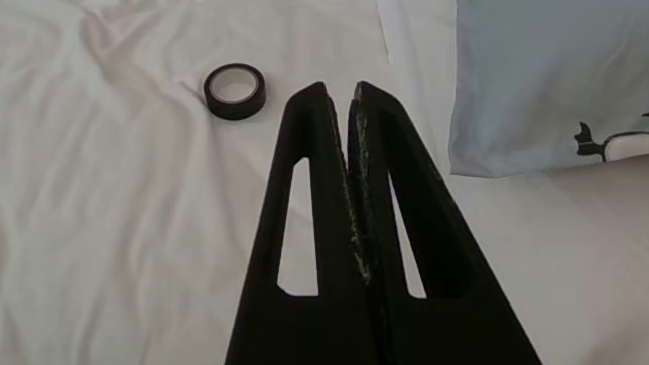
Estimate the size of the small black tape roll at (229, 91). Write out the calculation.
True size ~ 5.4 cm
Edges: (203, 94), (264, 88)
Size in pixels = sqrt((264 - 203)**2 + (94 - 88)**2) = 61 px
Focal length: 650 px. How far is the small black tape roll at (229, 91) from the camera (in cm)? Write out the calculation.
Distance = focal length * true size / size in pixels = 650 * 5.4 / 61 = 57.5 cm
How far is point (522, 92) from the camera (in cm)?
37.3
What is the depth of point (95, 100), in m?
0.575
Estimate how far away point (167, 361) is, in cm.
41.1
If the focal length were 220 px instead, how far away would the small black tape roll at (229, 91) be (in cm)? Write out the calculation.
Distance = focal length * true size / size in pixels = 220 * 5.4 / 61 = 19.5 cm
